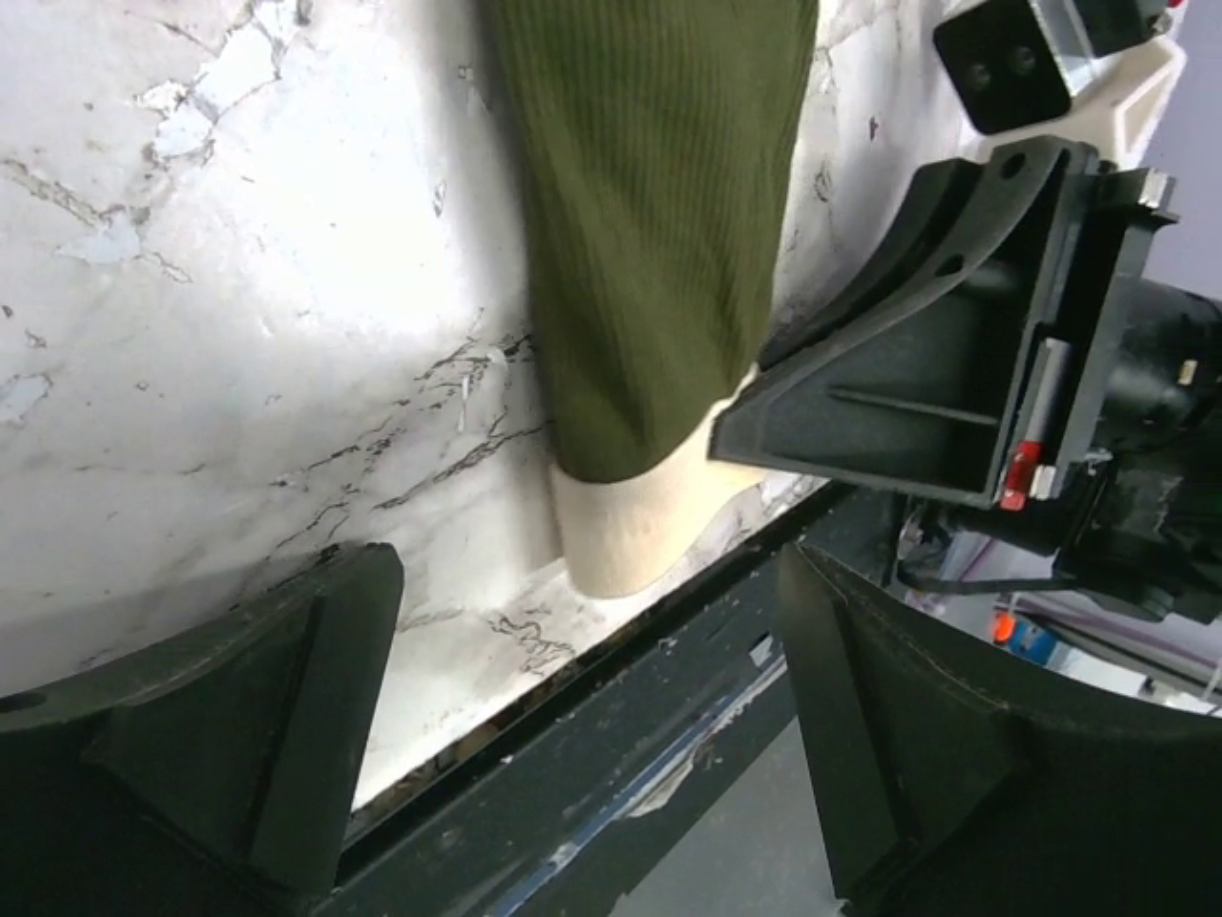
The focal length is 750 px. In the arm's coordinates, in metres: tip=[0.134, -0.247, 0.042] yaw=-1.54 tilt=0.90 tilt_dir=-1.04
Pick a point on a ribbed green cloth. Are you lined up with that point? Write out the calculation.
Ribbed green cloth: pixel (655, 106)
Going straight down, the gripper lands at: (477, 504)
Gap right in the picture ≈ 0.033 m
Gap up in the picture ≈ 0.081 m
Picture right, in the arm's axes = (cos(yaw), sin(yaw)) = (cos(-1.54), sin(-1.54)) = (0.031, -1.000)
Picture up, in the arm's axes = (-sin(yaw), cos(yaw)) = (1.000, 0.031)
Move = gap right × picture right + gap up × picture up = 0.033 × (0.031, -1.000) + 0.081 × (1.000, 0.031) = (0.082, -0.030) m
Goal = tip + move = (0.134, -0.247) + (0.082, -0.030) = (0.216, -0.277) m
Distance to move = √(0.082² + (-0.030)²) = 0.087 m
Lined up (within 0.02 m)? 0.087 ≥ 0.02, so no
